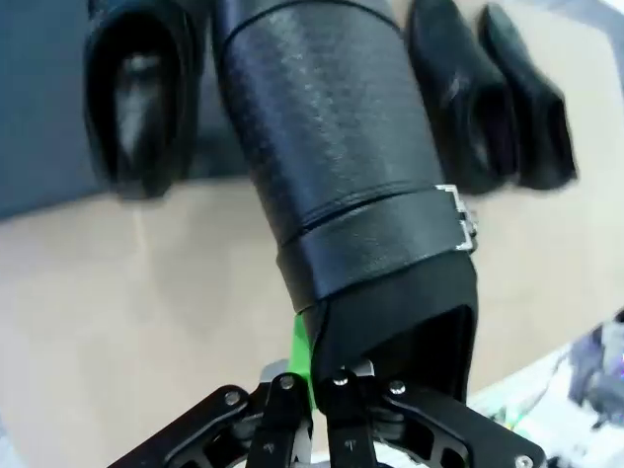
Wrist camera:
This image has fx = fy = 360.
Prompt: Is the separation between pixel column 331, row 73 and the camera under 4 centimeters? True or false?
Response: False

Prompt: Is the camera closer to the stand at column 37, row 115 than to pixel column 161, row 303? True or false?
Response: True

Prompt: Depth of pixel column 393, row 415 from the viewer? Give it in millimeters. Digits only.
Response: 93

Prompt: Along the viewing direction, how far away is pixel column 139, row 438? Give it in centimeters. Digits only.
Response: 35.7

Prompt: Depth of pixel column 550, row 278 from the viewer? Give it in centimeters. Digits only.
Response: 48.6

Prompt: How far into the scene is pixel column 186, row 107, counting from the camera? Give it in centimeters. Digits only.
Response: 19.3

